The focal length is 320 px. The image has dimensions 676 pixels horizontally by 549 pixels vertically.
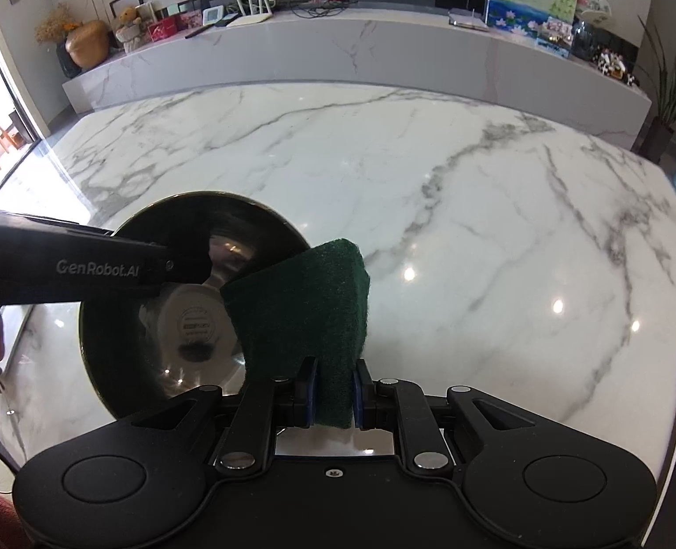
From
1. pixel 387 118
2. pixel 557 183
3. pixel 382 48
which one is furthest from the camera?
pixel 382 48

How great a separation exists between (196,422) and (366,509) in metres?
0.045

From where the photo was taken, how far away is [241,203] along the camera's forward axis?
5.39 inches

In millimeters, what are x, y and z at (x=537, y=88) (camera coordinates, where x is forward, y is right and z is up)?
(1008, 814, 773)

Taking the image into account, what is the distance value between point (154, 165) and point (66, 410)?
0.976 ft

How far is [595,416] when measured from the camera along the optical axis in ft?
0.537

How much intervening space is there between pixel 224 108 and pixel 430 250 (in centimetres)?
35.9

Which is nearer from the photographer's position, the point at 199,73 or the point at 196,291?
the point at 196,291

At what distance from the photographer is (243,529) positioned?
0.124 ft

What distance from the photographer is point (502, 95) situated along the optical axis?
1104mm

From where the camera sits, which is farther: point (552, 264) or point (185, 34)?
point (185, 34)

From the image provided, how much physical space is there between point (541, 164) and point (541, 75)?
110.2 cm

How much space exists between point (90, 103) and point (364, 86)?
2370mm

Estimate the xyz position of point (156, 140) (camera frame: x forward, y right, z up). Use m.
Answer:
(0.388, -0.255, 0.193)

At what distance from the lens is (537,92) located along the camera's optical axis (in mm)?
1022

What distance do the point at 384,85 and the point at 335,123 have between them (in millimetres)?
1124

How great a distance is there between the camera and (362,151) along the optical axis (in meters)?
0.323

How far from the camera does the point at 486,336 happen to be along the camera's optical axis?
20.7cm

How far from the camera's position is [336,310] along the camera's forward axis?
0.137m

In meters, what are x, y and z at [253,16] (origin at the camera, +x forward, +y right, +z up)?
(1.159, -0.392, 1.220)

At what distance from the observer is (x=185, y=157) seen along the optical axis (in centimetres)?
34.9

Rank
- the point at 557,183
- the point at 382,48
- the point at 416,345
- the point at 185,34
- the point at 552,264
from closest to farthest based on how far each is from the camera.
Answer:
the point at 416,345 → the point at 552,264 → the point at 557,183 → the point at 382,48 → the point at 185,34
